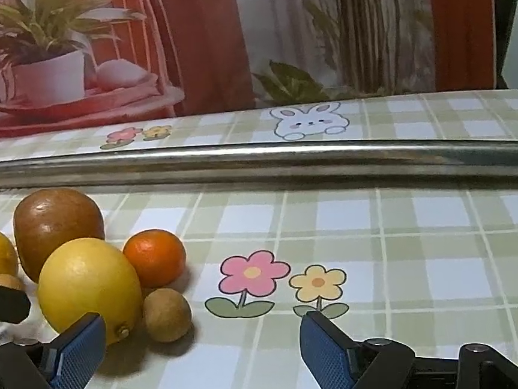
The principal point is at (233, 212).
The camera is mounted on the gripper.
Q1. xyz of the lemon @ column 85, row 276 relative to the camera, in cm, axes x right, y down, z forward.
A1. -6.1, 3.1, 22.0

